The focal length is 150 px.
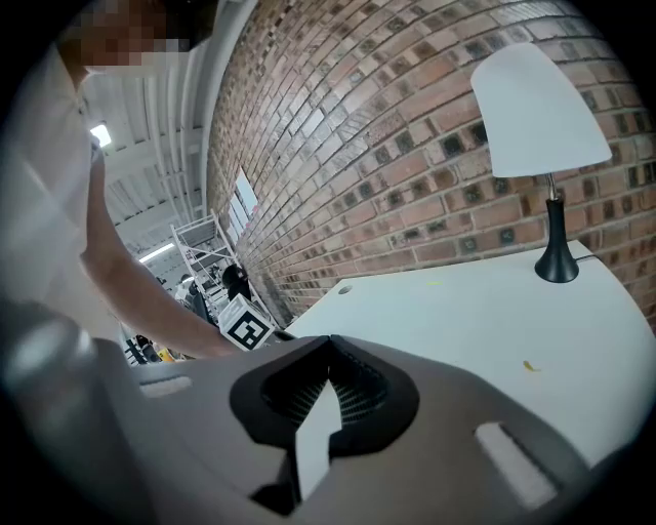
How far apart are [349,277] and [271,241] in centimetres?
63.6

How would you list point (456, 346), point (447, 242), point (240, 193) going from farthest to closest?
point (240, 193)
point (447, 242)
point (456, 346)

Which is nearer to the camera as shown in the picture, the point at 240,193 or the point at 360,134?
the point at 360,134

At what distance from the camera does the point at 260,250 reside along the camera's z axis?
1.237 metres

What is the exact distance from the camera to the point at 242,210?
3.788 ft

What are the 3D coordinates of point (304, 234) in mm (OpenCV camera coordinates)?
(-118, -127, 743)

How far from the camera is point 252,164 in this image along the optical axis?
0.771m

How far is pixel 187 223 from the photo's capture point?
2.679m

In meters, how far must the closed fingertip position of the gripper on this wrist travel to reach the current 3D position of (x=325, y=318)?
0.368

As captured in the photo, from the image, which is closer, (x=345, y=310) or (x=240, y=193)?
(x=345, y=310)

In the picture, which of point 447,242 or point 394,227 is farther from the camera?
point 394,227

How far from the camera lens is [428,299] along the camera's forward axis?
0.302 metres

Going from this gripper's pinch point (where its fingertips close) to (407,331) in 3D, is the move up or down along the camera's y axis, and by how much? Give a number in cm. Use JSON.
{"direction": "down", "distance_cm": 8.2}

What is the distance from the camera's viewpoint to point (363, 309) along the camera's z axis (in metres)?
0.404

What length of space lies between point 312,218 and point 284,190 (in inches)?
8.43

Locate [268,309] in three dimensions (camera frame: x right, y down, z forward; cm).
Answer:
(-89.3, 71.3, 212.0)

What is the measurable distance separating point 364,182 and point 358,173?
32mm

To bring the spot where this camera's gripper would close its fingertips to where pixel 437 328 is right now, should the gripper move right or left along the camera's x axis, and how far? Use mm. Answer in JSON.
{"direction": "right", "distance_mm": 196}

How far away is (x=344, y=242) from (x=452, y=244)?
0.367 metres

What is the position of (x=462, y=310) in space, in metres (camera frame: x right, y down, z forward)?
(0.245, 0.092, 0.225)

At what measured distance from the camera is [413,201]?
36.9 cm

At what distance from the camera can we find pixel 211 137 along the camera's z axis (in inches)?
40.79

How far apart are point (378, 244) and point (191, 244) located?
291.7 centimetres

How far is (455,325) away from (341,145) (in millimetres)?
542

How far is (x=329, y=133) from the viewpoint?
41.9 cm

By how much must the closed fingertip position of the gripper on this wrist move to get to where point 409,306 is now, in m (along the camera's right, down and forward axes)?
(0.189, 0.051, 0.214)

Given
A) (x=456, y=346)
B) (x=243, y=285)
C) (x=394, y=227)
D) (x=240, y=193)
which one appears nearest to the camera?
(x=456, y=346)
